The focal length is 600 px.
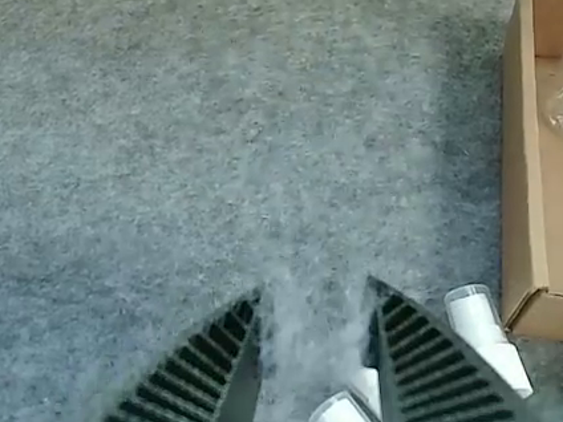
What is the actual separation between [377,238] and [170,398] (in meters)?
0.16

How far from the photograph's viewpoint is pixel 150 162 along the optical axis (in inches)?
10.81

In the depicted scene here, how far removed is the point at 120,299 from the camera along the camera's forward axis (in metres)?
0.24

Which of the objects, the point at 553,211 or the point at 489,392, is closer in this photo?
the point at 489,392

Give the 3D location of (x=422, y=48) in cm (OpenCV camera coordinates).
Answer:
(7.2, -8.2, 30.4)

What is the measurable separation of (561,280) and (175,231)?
15.7 cm

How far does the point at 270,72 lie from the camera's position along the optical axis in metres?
0.30

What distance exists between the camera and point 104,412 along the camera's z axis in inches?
3.65

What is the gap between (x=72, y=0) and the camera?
0.33 m

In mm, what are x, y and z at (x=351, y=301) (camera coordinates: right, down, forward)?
(27, 36, 236)

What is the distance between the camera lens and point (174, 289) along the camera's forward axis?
9.53 inches

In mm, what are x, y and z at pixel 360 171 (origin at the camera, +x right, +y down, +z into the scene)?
(35, -17, 267)

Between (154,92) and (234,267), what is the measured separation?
105 millimetres

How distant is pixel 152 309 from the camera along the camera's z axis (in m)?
0.24

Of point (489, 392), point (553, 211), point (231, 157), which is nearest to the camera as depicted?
point (489, 392)

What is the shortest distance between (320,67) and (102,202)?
124 mm

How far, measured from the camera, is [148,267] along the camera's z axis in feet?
0.81

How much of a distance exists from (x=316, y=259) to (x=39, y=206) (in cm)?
12.4

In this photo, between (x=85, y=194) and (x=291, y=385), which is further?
(x=85, y=194)

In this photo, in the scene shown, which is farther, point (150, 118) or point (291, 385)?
point (150, 118)

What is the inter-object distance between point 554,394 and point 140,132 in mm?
206

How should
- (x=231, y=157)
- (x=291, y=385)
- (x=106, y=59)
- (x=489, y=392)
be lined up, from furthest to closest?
(x=106, y=59), (x=231, y=157), (x=291, y=385), (x=489, y=392)

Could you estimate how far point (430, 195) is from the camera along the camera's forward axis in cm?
25.9
